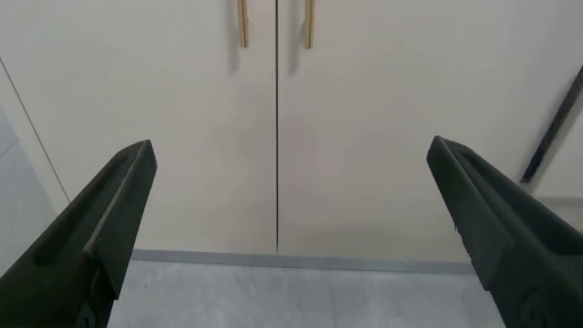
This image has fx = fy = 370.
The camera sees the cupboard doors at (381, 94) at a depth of 0.529 m.
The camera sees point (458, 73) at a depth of 0.510 m.
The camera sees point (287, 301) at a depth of 0.781 m.
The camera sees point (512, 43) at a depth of 0.486 m.
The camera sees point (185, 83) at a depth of 0.517 m.
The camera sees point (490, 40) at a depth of 0.482 m.
